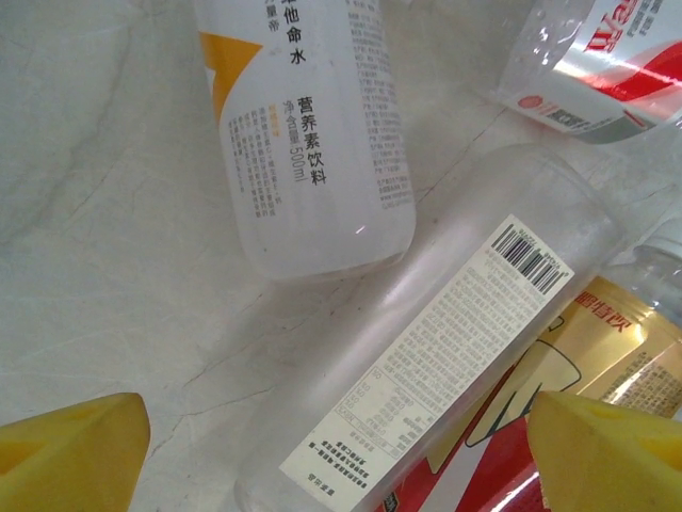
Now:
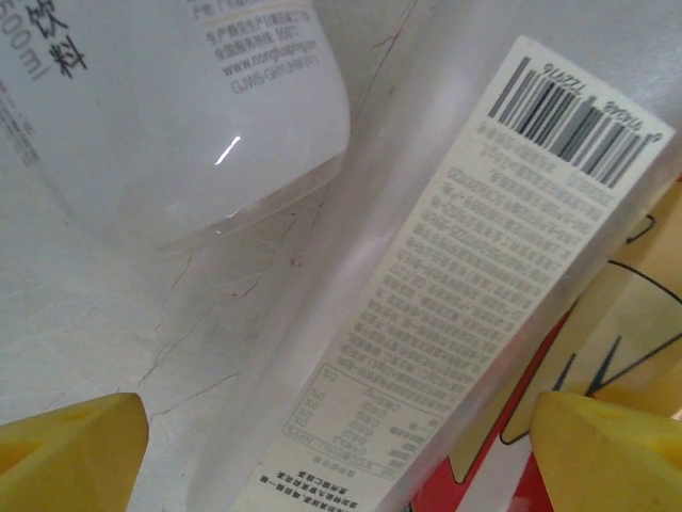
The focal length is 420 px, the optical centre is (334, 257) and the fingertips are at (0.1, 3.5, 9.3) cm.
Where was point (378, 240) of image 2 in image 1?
[424, 297]
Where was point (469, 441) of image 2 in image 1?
[444, 443]
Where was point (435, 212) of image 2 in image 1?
[456, 288]
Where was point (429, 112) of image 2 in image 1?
[463, 238]
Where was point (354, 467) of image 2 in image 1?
[374, 444]
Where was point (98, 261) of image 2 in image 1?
[192, 283]
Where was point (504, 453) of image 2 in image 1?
[466, 454]
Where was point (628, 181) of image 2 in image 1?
[552, 293]
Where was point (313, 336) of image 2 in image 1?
[374, 347]
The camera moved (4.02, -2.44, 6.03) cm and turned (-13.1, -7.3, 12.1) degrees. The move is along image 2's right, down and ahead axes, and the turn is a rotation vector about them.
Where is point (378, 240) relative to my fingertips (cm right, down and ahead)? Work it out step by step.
Match in image 1: (424, 297)
Lens distortion: small
Without the rotation = (424, 297) rotated by (13.1, 7.3, -12.1) degrees = (479, 174)
Shift in x = 479 - 378 = 101 px
Pixels from centre = 479 - 334 = 145 px
Depth = (focal length * move right - pixels from centre * move ahead) / shift = (420 * 4.02 - 145 * 6.03) / 101 = (1688.4 - 874.35) / 101 = 814.05 / 101 = 8.1 cm
Right of the camera = (x - centre x) * depth / focal length = (378 - 334) * 8.1 / 420 = 0.8 cm
Down from the camera = (y - centre y) * depth / focal length = (240 - 257) * 8.1 / 420 = -0.3 cm
Offset = (right, down, depth) - fingertips = (0.8, -0.3, 8.1) - (0.1, 3.5, 9.3) = (0.7, -3.8, -1.2) cm
Between the fingers? no
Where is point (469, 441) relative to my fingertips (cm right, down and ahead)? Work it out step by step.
Match in image 1: (444, 443)
Lens distortion: small
Without the rotation = (444, 443) rotated by (13.1, 7.3, -12.1) degrees = (521, 312)
Shift in y = 312 - 441 = -129 px
Pixels from centre = 312 - 257 = 55 px
Depth = (focal length * move down - pixels from centre * move ahead) / shift = (420 * (-2.44) - 55 * 6.03) / (-129) = (-1024.8 - 331.65) / (-129) = -1356.45 / (-129) = 10.5 cm
Right of the camera = (x - centre x) * depth / focal length = (469 - 334) * 10.5 / 420 = 3.4 cm
Down from the camera = (y - centre y) * depth / focal length = (441 - 257) * 10.5 / 420 = 4.6 cm
Offset = (right, down, depth) - fingertips = (3.4, 4.6, 10.5) - (0.1, 3.5, 9.3) = (3.3, 1.1, 1.2) cm
Between the fingers? maybe
